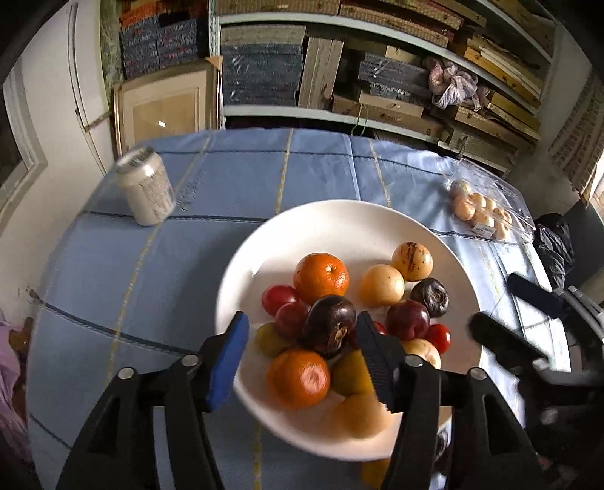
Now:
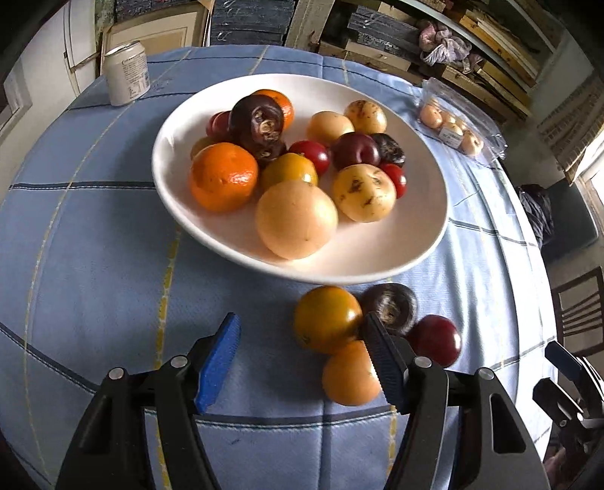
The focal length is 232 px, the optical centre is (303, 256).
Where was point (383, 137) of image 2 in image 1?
[430, 283]
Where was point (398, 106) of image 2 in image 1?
[433, 201]
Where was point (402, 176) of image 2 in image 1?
[447, 333]
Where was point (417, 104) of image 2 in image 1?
[449, 190]
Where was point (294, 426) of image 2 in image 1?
out of view
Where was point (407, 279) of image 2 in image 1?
hidden
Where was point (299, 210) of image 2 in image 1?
[372, 422]
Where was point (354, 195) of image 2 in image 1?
hidden
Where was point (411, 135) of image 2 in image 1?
[453, 264]
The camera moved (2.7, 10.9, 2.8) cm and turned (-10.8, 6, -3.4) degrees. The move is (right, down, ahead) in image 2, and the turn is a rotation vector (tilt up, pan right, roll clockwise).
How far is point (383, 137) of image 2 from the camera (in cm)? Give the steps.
Match in image 1: (430, 283)
Lens distortion: too large to triangulate
Depth by eye ≈ 19.3 cm
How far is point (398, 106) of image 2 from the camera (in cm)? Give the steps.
Match in image 1: (433, 201)
Lens distortion: too large to triangulate
Depth by eye ≈ 30.7 cm
